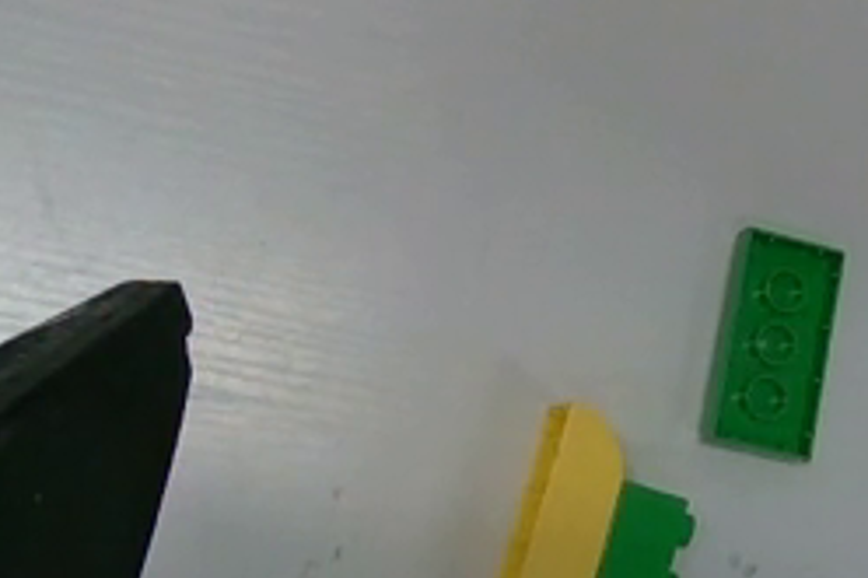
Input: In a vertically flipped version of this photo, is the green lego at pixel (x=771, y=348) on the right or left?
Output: Right.
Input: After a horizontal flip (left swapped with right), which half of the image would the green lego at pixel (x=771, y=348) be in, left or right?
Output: Left.
